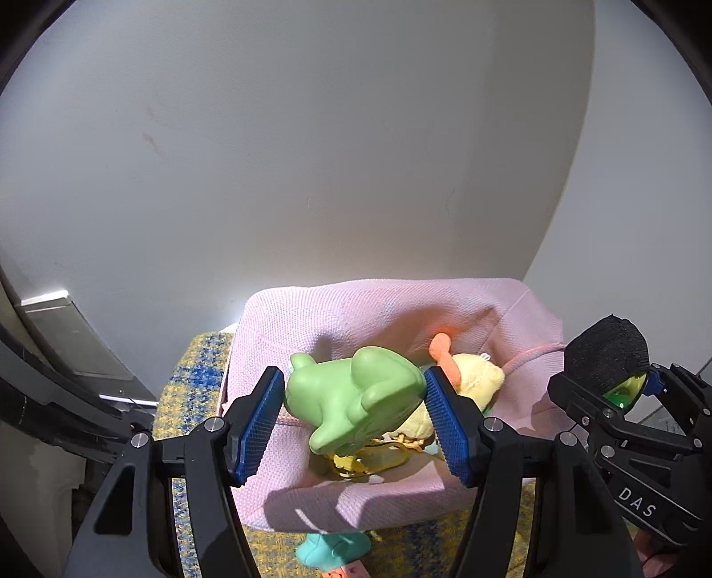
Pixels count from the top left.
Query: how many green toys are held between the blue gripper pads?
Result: just one
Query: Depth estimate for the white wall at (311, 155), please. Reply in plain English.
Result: The distance between the lens and the white wall at (311, 155) is 10.4 inches.
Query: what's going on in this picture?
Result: a black gripper with blue pads is holding a green toy over a pink fabric basket with other toys in it, on a yellow and blue woven cloth.
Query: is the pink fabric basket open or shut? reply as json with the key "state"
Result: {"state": "open"}
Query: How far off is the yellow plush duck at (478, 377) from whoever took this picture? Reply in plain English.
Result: The distance between the lens and the yellow plush duck at (478, 377) is 8.6 inches.
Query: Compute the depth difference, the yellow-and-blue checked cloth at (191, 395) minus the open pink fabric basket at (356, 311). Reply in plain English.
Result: Seen from the camera, the yellow-and-blue checked cloth at (191, 395) lies further off than the open pink fabric basket at (356, 311) by about 2.8 inches.
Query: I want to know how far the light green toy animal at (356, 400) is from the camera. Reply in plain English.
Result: The light green toy animal at (356, 400) is at a depth of 3.5 inches.
